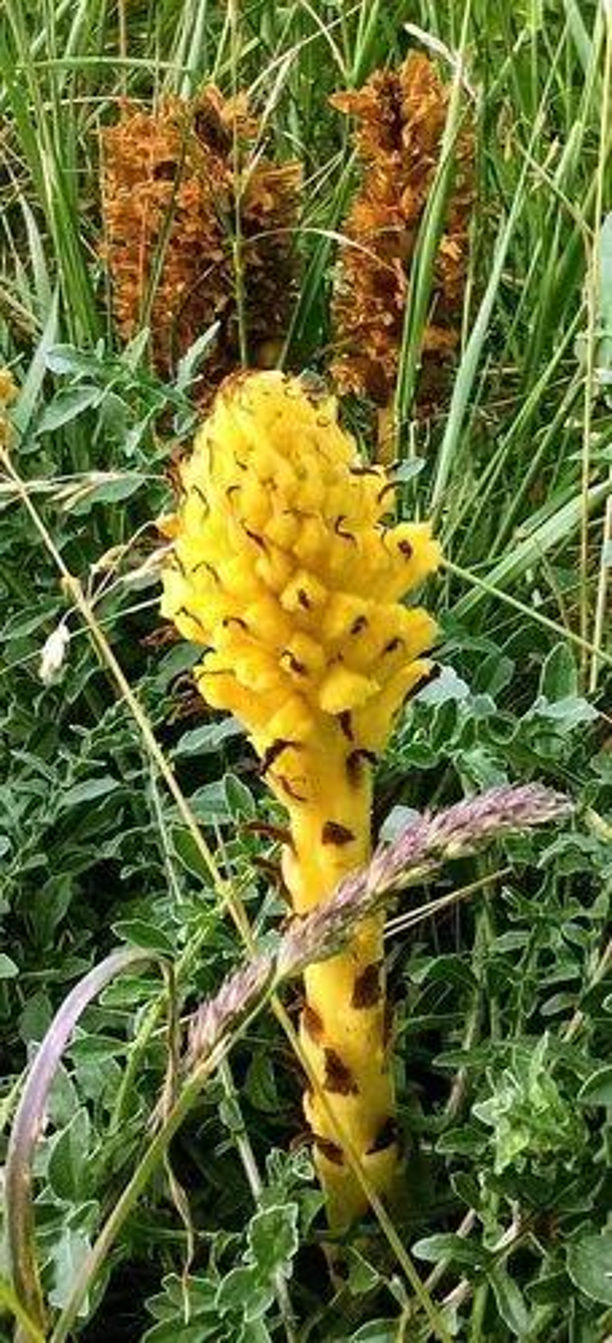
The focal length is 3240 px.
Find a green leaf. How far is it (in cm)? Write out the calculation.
Position in the image: (71, 1159)
Edges: (63, 1199), (81, 1107)
Size in the image = √((81 - 63)² + (1199 - 1107)²) = 94 px
True size ≈ 2.7 cm
Distance = focal length × true size / size in the image = 3240 × 2.7 / 94 = 93.1 cm
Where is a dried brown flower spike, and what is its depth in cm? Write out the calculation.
Position in the image: (395, 229)
Edges: (382, 406), (412, 55)
Size in the image = √((412 - 382)² + (406 - 55)²) = 352 px
True size ≈ 13.5 cm
Distance = focal length × true size / size in the image = 3240 × 13.5 / 352 = 124.3 cm
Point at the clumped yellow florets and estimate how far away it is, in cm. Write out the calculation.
Position in the image: (307, 697)
Edges: (275, 374), (363, 1204)
Size in the image = √((363 - 275)² + (1204 - 374)²) = 835 px
True size ≈ 23.1 cm
Distance = focal length × true size / size in the image = 3240 × 23.1 / 835 = 89.6 cm
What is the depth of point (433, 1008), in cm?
105.7
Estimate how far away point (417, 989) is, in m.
1.052
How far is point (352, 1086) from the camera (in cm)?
96.2
